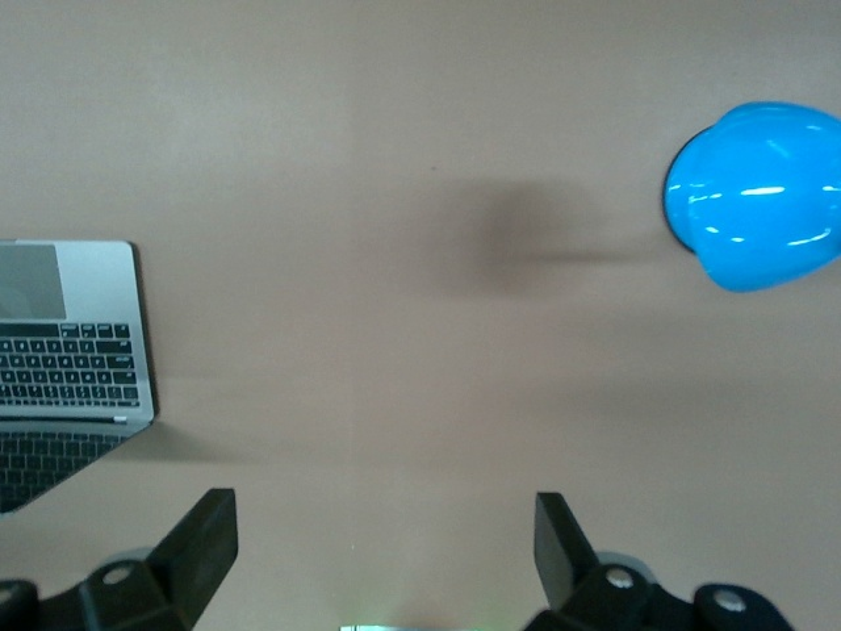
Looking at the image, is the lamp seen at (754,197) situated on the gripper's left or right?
Right!
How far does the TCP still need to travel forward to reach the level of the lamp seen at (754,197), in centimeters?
Still 13.8 cm.
